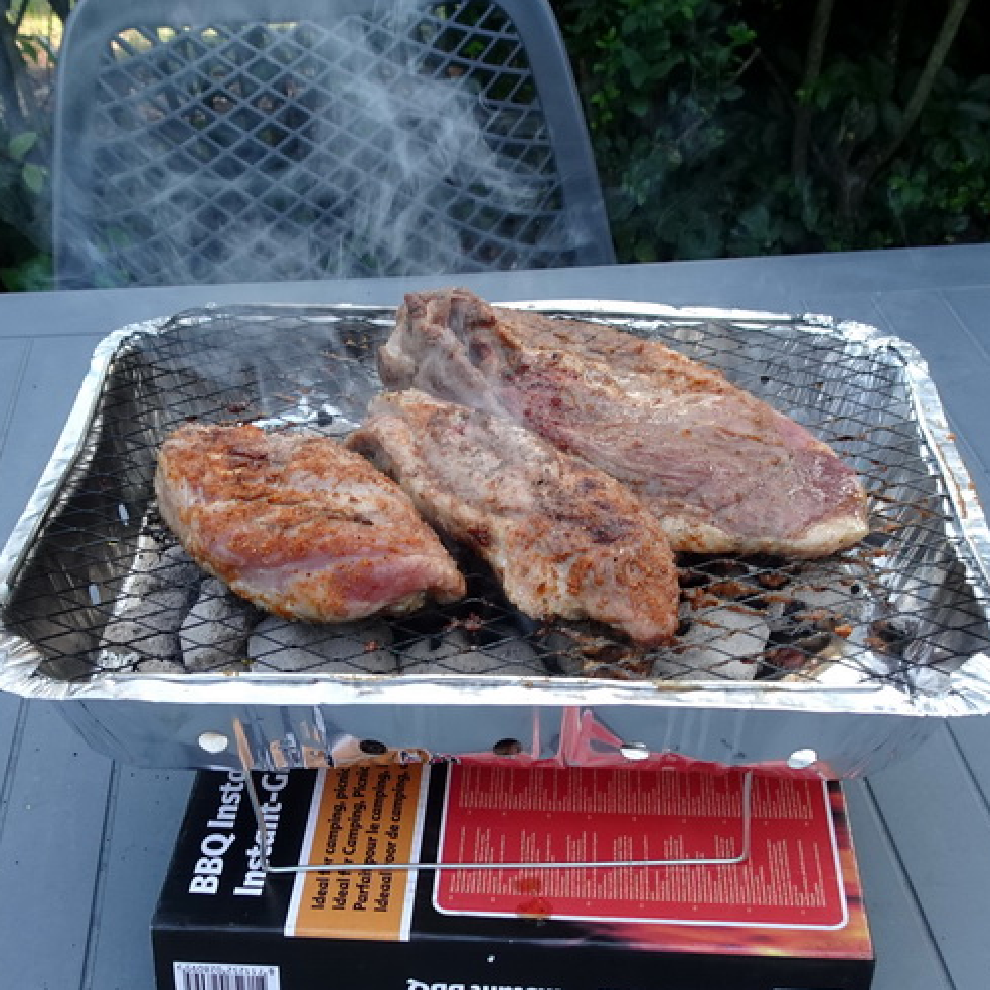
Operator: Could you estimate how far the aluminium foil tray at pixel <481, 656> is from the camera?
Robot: That's 47.0 cm.
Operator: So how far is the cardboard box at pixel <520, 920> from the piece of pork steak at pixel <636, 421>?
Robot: Around 18.2 cm, point to point.
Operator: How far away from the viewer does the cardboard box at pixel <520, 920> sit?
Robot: The camera is 43.7 cm from the cardboard box at pixel <520, 920>.
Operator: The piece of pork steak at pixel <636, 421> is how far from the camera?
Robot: The camera is 53.6 cm from the piece of pork steak at pixel <636, 421>.
